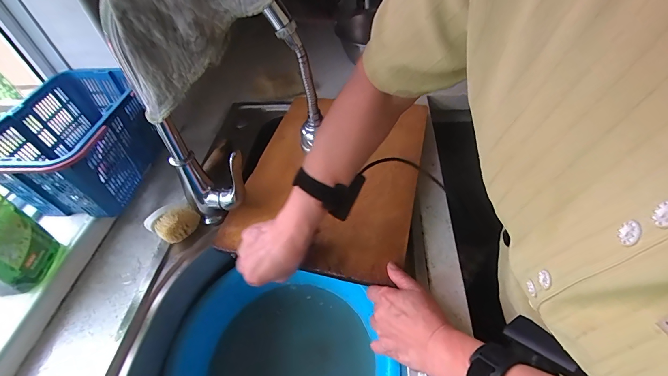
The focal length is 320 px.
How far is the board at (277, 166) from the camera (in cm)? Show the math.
Opposite edges: (221, 225), (407, 253)
Physical size across the line of sight ≈ 33.3 cm
Apparent size = sqrt((407 - 221)^2 + (253 - 225)^2) = 188 px
Distance from the camera = focal length * physical size / apparent size = 320 * 33.3 / 188 = 56.7 cm
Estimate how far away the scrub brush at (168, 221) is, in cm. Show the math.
Opposite edges: (150, 231), (185, 199)
Physical size across the line of sight ≈ 7.7 cm
Apparent size = sqrt((185 - 150)^2 + (231 - 199)^2) = 47 px
Distance from the camera = focal length * physical size / apparent size = 320 * 7.7 / 47 = 52.4 cm
